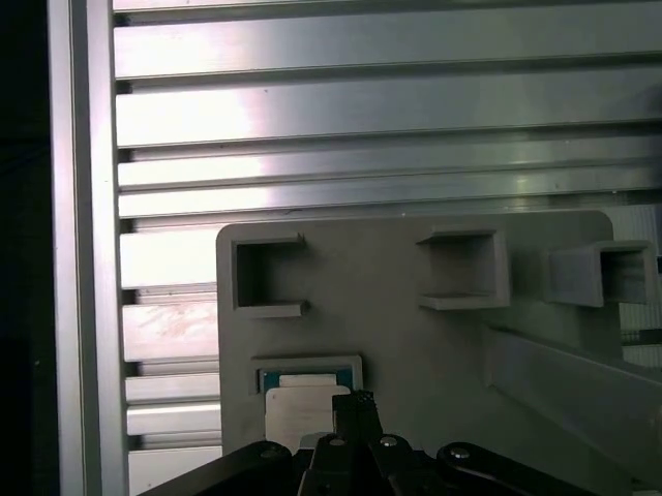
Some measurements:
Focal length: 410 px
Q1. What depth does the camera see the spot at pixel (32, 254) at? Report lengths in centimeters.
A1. 105.7 cm

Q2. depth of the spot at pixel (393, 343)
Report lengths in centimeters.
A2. 22.0 cm

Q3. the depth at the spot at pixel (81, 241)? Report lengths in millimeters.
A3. 227 mm

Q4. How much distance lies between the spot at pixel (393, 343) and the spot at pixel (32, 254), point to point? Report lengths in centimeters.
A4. 116.3 cm

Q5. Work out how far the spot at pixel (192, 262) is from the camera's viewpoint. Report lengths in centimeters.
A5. 22.8 cm

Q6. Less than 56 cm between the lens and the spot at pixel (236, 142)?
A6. yes

